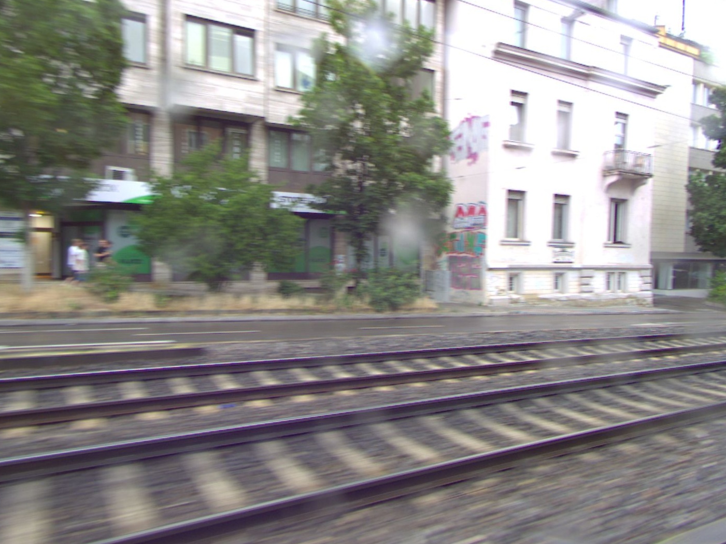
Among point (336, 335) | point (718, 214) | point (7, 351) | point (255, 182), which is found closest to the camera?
point (7, 351)

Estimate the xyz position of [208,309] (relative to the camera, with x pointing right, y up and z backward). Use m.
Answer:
(-4.55, -1.05, -14.62)

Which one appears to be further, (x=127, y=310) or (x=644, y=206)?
(x=644, y=206)

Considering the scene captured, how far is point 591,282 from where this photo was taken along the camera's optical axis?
88.8 ft

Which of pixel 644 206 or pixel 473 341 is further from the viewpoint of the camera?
pixel 644 206

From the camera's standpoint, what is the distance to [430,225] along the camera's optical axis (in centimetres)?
2621

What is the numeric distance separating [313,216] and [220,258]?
8.41 metres

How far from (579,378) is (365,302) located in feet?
35.4

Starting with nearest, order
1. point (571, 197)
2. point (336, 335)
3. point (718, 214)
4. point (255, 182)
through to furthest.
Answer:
point (336, 335), point (255, 182), point (571, 197), point (718, 214)

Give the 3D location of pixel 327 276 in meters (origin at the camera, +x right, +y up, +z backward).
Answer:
(-1.31, -0.15, -18.42)

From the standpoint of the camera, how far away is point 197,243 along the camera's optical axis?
48.8ft

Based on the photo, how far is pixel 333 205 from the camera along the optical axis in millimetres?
22997

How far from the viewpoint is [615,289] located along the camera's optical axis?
91.8ft

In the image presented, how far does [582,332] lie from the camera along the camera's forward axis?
12.9m

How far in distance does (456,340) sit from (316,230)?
13.6 m

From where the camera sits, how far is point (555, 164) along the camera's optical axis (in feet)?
83.3

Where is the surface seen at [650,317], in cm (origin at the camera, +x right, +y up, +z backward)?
(901, -138, -1688)

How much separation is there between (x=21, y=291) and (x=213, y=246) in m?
5.13

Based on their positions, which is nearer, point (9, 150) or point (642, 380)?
point (642, 380)

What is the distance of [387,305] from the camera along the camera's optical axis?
18.2 meters

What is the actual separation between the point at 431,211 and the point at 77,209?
1614cm

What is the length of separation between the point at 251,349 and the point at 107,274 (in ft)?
27.6

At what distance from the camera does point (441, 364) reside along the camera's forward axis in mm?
8108
